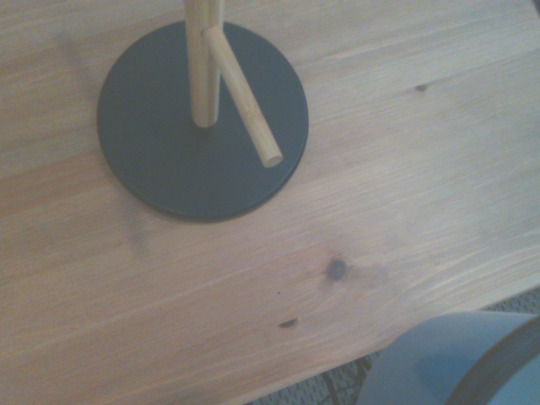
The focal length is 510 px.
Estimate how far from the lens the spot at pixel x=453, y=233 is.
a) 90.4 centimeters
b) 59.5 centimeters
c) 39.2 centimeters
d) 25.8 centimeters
c) 39.2 centimeters
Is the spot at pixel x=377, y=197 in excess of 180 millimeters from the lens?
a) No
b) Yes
b) Yes
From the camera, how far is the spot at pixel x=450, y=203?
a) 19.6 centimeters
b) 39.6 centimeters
b) 39.6 centimeters
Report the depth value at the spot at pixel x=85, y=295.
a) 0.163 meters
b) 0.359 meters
b) 0.359 meters
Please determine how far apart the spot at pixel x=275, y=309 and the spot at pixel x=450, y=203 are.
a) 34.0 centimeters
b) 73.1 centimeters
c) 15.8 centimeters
c) 15.8 centimeters
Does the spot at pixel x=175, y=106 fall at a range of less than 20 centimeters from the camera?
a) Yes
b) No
b) No
